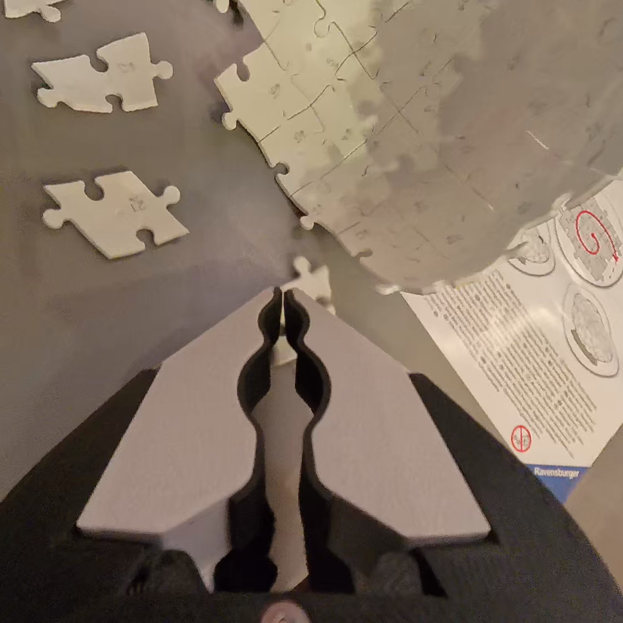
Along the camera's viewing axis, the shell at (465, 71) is 16.2 centimetres out.
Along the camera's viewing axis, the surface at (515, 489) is 7.2 centimetres out.
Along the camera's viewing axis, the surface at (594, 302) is 25.0 centimetres out.
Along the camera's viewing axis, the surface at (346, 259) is 17.7 centimetres out.
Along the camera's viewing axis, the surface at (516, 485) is 7.3 centimetres out.
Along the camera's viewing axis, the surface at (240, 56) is 17.5 centimetres out.
